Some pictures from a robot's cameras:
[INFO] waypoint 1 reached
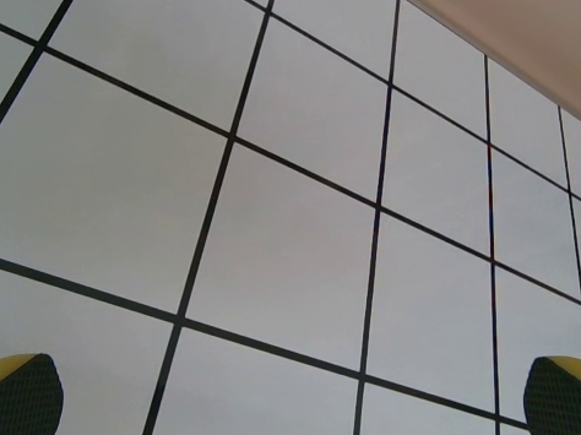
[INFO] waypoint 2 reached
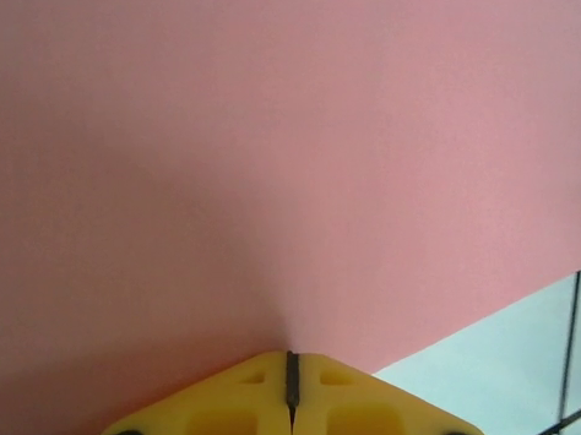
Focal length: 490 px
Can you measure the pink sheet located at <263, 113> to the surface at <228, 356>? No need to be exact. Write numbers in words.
four centimetres
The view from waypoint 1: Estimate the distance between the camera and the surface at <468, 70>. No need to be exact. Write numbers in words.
forty centimetres
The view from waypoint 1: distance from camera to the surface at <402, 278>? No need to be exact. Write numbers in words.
twenty-nine centimetres
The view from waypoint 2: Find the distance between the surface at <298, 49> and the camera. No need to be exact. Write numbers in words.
nine centimetres
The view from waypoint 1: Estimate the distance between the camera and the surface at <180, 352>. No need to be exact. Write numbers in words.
twenty-one centimetres
